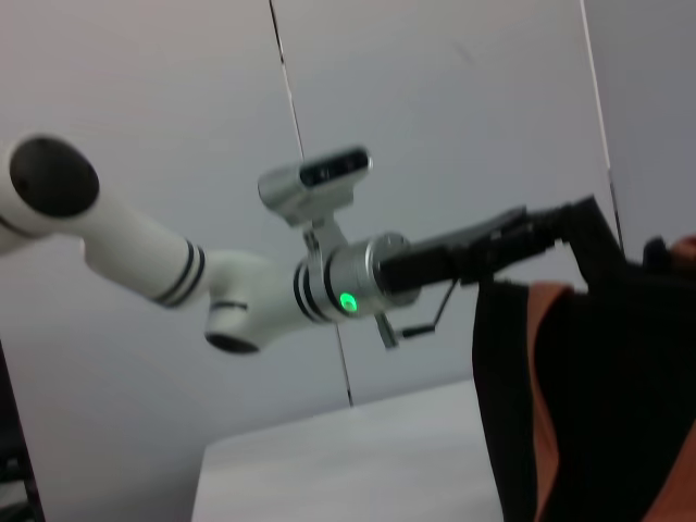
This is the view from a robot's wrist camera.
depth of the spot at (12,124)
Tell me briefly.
The spot at (12,124) appears at a camera distance of 79.0 centimetres.
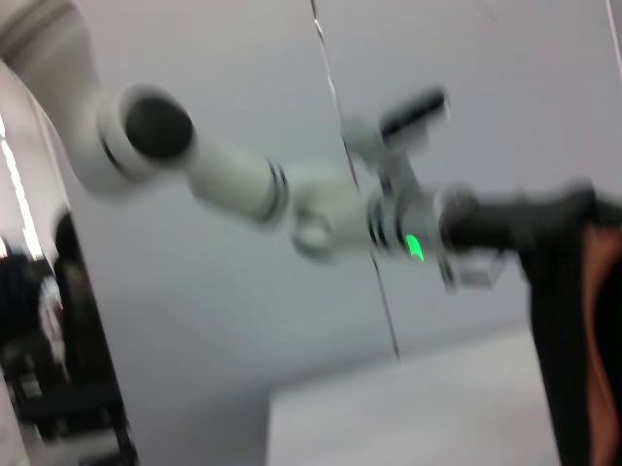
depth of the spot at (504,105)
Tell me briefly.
The spot at (504,105) appears at a camera distance of 82.2 centimetres.
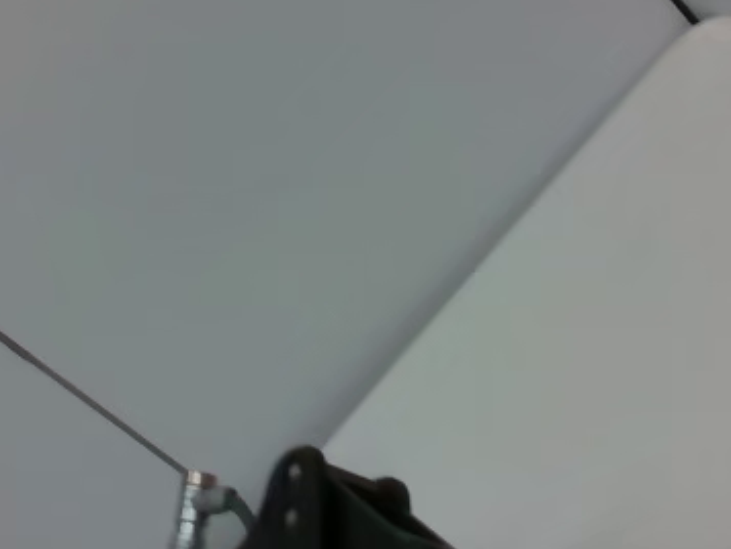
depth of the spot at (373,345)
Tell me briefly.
The spot at (373,345) appears at a camera distance of 75.7 centimetres.
